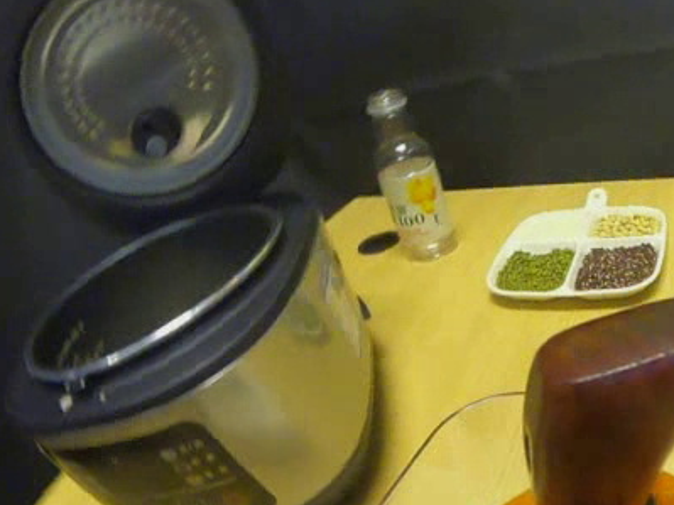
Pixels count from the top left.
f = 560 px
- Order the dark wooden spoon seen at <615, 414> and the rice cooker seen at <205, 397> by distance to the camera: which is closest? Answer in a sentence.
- Depth-wise, of the dark wooden spoon seen at <615, 414> and the rice cooker seen at <205, 397>, the nearer is the dark wooden spoon.
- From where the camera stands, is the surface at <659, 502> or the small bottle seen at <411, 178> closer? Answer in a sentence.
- The surface at <659, 502> and the small bottle seen at <411, 178> differ in depth, and the closer of them is the surface at <659, 502>.
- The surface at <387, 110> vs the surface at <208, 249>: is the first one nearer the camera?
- no
